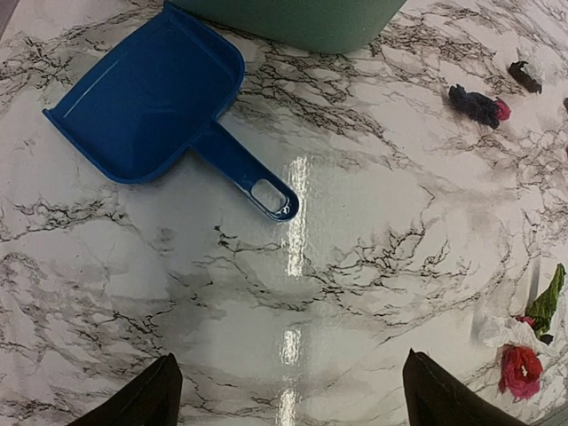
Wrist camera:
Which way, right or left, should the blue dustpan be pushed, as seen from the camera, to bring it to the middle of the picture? Right.
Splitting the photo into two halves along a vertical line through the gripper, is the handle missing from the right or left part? Right.
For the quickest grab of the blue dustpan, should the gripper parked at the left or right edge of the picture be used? Left.
